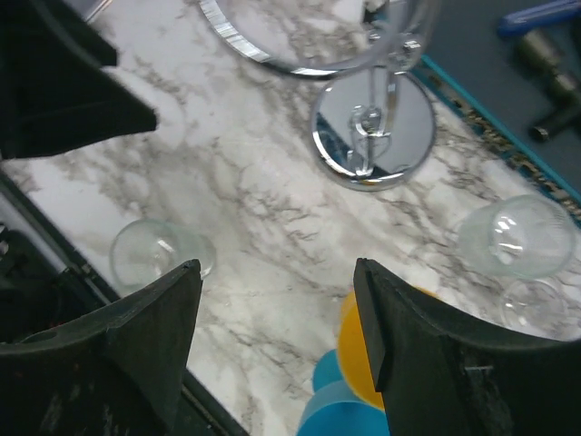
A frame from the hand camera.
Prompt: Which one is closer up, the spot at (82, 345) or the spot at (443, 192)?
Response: The spot at (82, 345) is closest.

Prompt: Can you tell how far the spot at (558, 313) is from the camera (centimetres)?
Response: 37.6 cm.

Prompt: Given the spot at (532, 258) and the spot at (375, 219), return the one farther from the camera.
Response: The spot at (375, 219) is farther.

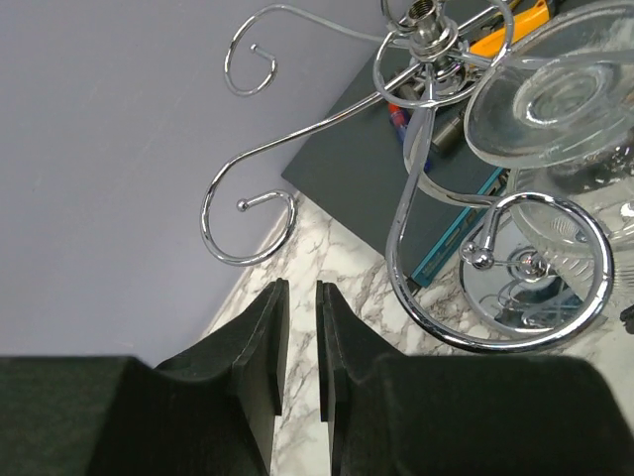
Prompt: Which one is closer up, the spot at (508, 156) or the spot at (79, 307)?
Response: The spot at (508, 156) is closest.

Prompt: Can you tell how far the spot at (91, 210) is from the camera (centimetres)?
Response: 47.0 cm.

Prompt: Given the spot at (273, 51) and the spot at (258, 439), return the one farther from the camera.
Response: The spot at (273, 51) is farther.

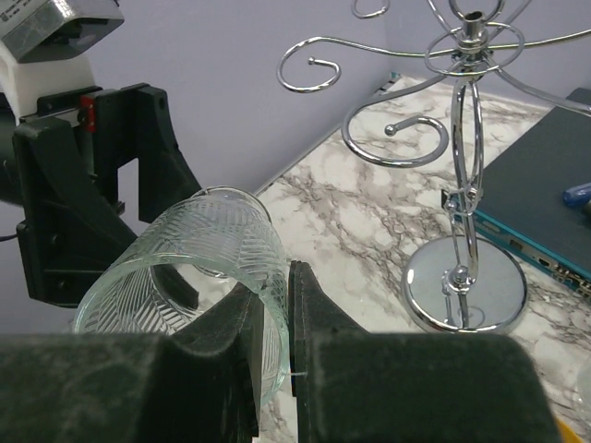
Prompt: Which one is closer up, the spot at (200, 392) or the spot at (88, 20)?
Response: The spot at (200, 392) is closest.

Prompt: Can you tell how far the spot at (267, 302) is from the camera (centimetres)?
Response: 11.2 cm.

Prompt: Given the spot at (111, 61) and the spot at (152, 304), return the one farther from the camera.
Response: The spot at (111, 61) is farther.

